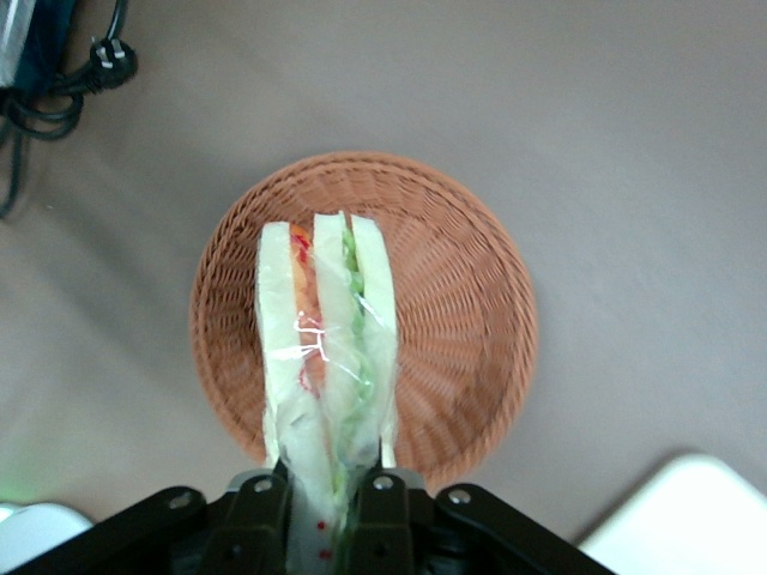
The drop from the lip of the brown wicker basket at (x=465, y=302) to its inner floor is 0.040 metres.
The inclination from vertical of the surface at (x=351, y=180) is 36 deg.
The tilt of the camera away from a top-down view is 11 deg.
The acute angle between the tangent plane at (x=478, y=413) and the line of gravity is 36 deg.
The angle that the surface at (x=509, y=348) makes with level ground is 59 deg.
